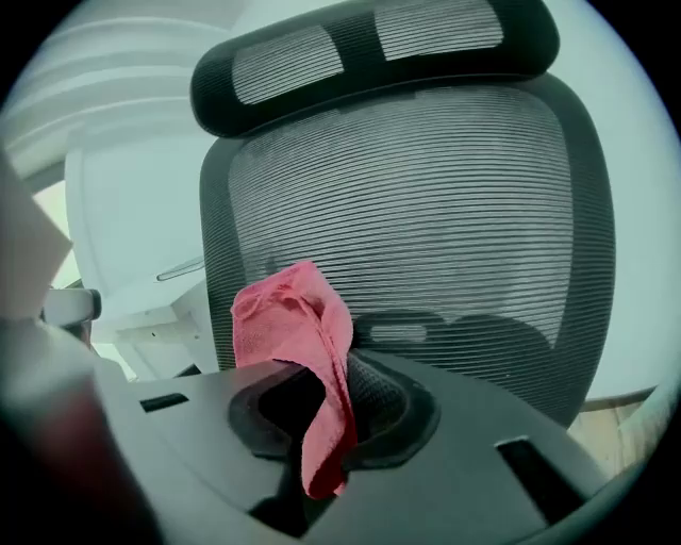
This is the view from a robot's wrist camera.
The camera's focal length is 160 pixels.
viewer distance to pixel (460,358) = 4 in
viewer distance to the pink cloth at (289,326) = 4 in
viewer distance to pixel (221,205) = 7 in
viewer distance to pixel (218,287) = 7 in
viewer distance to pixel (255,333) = 4 in
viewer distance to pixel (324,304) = 4 in
